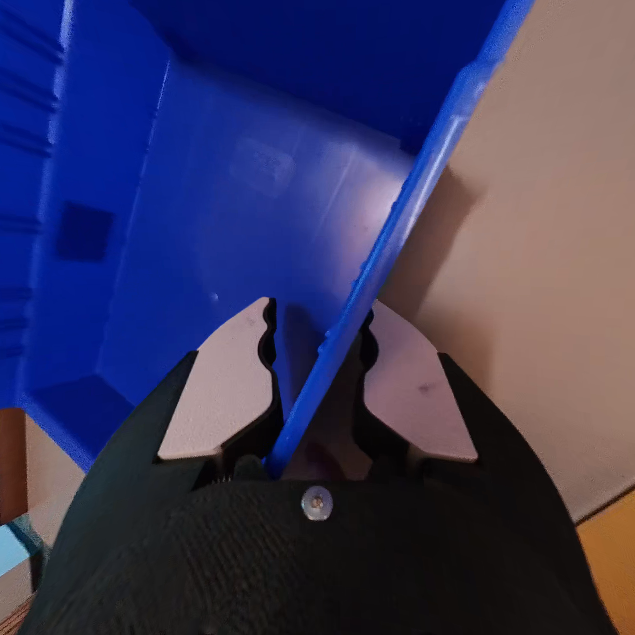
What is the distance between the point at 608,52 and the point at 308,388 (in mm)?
172

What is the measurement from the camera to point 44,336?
0.191 meters

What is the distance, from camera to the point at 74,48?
13.9cm

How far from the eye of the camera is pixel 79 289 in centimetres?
19.6

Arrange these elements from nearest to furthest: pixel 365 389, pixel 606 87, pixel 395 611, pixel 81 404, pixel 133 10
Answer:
pixel 395 611, pixel 365 389, pixel 606 87, pixel 133 10, pixel 81 404

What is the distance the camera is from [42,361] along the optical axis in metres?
0.197

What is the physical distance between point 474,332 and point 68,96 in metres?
0.252

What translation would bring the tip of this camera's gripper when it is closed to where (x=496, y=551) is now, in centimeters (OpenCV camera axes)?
(3.0, 4.7, -10.0)

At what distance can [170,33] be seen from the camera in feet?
0.493

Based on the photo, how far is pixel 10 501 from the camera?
0.359m

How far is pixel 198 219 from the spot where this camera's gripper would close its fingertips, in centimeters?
10.7

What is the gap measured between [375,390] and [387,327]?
3.4 centimetres

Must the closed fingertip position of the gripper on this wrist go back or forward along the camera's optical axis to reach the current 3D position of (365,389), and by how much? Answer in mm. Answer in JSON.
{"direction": "back", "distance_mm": 67}

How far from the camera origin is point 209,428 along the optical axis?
6.7 cm

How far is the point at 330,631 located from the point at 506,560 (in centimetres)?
3.0

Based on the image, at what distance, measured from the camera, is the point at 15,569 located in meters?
2.008

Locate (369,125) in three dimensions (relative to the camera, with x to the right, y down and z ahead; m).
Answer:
(0.026, -0.095, 0.133)

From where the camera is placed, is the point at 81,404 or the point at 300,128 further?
the point at 81,404

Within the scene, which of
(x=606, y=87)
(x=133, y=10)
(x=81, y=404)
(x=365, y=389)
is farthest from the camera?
(x=81, y=404)

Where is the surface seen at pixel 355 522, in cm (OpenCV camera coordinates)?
(0.7, 3.6, 4.7)

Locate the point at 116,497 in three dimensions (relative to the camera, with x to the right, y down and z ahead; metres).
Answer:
(-0.041, 0.036, 0.054)

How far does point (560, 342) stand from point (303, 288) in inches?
5.08

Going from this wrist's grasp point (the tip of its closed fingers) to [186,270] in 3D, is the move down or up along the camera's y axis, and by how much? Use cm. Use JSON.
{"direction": "up", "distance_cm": 2.6}

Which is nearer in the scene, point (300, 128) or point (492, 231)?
point (492, 231)

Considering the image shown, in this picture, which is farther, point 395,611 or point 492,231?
point 492,231

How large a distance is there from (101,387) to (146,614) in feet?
0.834

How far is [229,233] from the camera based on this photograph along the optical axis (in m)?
0.175
